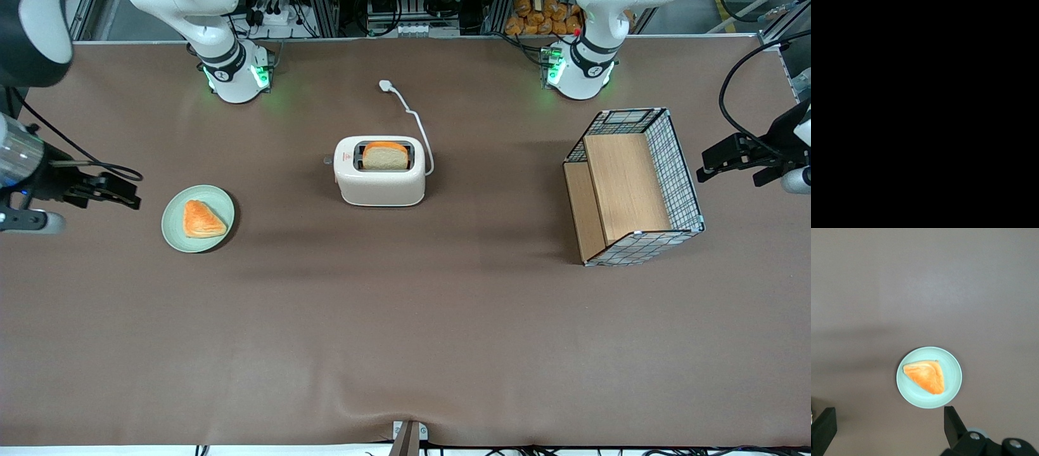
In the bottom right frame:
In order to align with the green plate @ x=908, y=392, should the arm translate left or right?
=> Confirmed: right.
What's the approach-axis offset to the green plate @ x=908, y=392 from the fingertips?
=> I'd say 403 millimetres.
